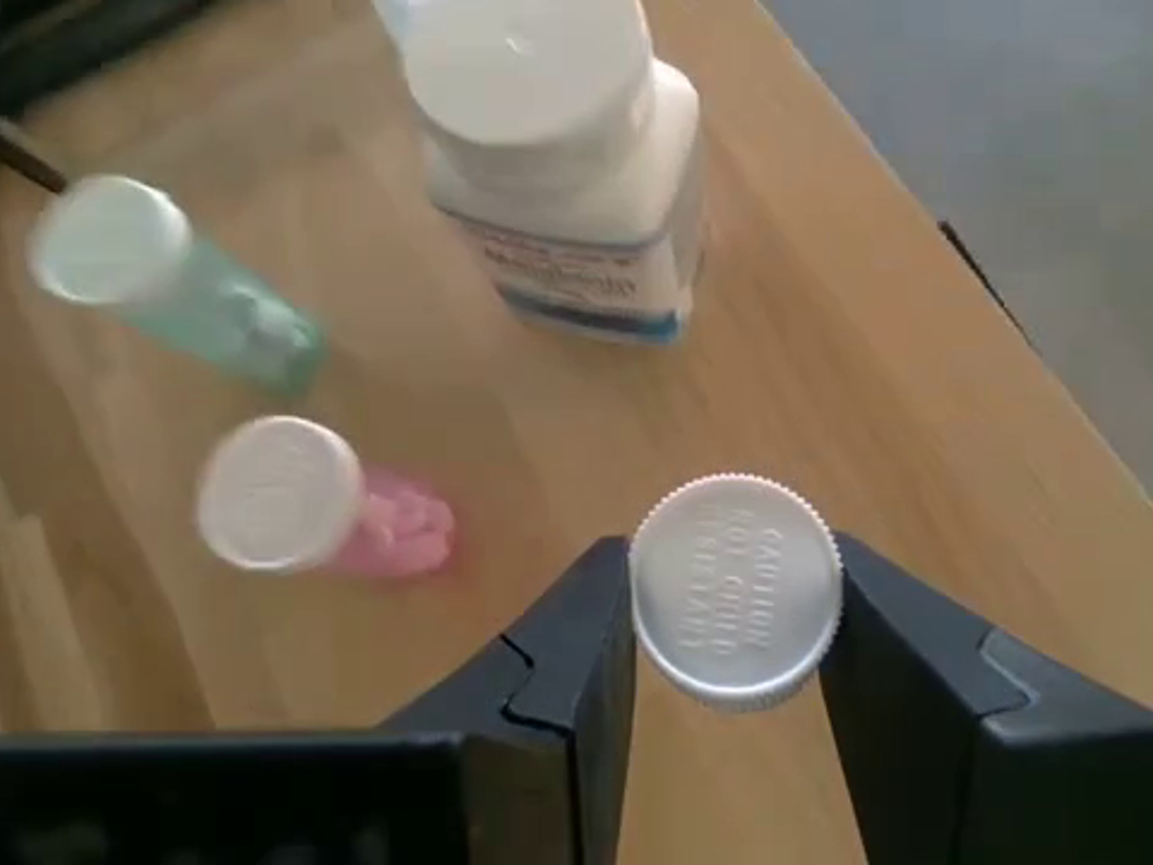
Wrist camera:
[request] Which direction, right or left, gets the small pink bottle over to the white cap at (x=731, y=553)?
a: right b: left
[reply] a
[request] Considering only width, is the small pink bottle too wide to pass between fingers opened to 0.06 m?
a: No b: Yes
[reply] a
